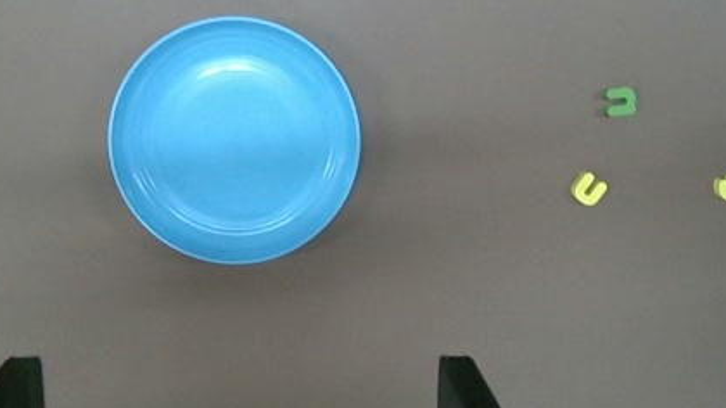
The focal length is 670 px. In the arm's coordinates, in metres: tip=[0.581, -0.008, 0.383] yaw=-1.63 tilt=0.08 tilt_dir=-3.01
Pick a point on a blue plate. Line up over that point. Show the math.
Blue plate: pixel (235, 127)
Where the gripper would land: (265, 115)
Error right in the picture ~ -0.024 m
Error up in the picture ~ -0.008 m
Picture right, in the arm's axes = (cos(yaw), sin(yaw)) = (cos(-1.63), sin(-1.63)) = (-0.059, -0.998)
Picture up, in the arm's axes = (-sin(yaw), cos(yaw)) = (0.998, -0.059)
Move = error right * picture right + error up * picture up = -0.024 * (-0.059, -0.998) + (-0.008) * (0.998, -0.059) = (-0.007, 0.024) m
New position = tip + move = (0.581, -0.008) + (-0.007, 0.024) = (0.574, 0.016) m
Length of the move = sqrt((-0.007)**2 + 0.024**2) = 0.025 m
Already lined up (within 0.02 m)? 0.025 >= 0.02, so no
